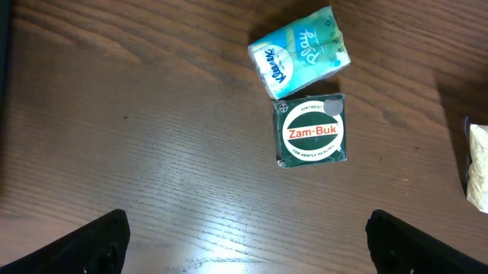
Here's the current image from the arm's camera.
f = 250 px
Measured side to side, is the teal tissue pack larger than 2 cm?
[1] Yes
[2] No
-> 1
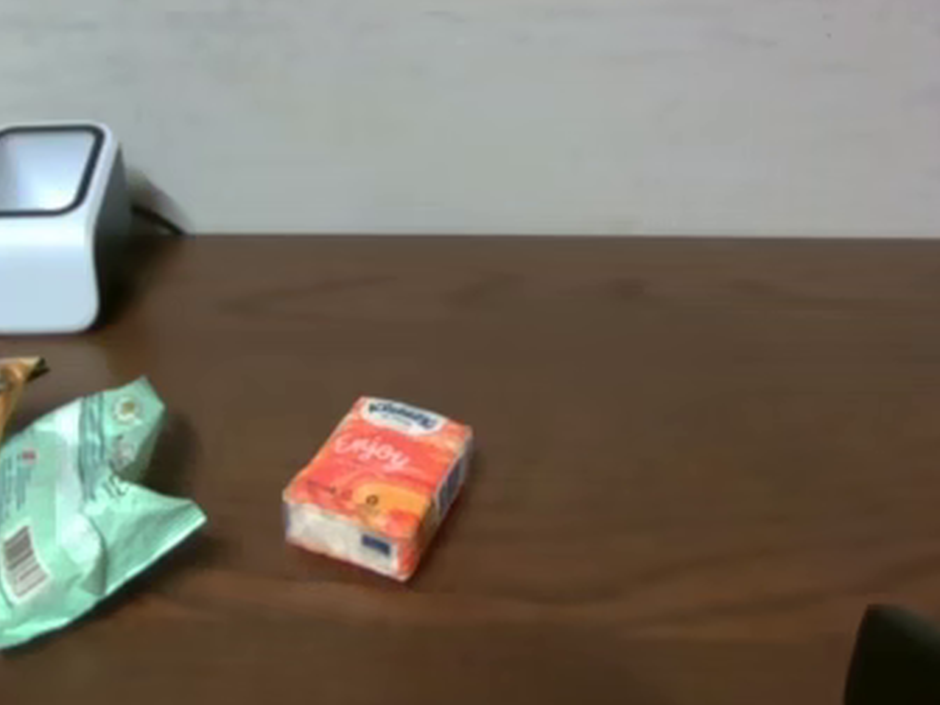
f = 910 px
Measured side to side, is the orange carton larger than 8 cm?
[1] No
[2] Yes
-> 1
